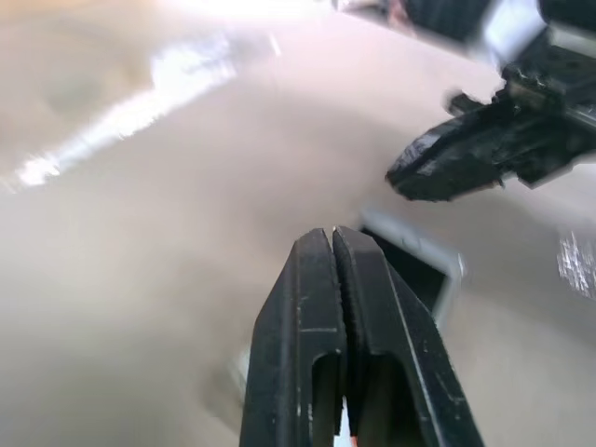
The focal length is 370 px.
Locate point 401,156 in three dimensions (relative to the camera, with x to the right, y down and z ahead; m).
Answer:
(0.051, -0.034, 0.182)

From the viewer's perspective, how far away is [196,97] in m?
0.240

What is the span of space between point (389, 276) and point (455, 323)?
4.16 inches

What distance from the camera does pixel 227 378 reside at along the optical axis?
0.124 meters

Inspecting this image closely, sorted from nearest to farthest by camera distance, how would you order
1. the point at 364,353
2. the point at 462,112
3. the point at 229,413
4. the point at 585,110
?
1. the point at 364,353
2. the point at 229,413
3. the point at 585,110
4. the point at 462,112

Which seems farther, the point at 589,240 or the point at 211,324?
the point at 589,240

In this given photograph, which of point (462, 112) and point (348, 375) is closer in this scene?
point (348, 375)

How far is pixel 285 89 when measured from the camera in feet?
0.905

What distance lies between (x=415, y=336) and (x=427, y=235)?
0.138 metres

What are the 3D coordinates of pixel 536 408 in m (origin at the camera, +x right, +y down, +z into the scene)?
(0.090, 0.069, 0.137)

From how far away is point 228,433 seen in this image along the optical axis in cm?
11.1

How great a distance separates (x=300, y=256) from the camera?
0.076 metres

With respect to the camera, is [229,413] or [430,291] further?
[430,291]

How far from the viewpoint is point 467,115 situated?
17.6 centimetres

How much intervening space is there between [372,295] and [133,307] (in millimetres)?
102

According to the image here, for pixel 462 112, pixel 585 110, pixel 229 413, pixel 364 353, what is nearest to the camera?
pixel 364 353

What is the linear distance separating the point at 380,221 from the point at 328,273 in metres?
0.125

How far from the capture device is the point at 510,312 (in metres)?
0.169

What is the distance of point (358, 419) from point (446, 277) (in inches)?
4.86

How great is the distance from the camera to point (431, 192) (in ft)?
0.555

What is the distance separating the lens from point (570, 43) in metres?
0.136

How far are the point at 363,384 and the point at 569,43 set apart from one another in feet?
0.495

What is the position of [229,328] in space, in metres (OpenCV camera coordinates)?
(-0.026, 0.039, 0.137)
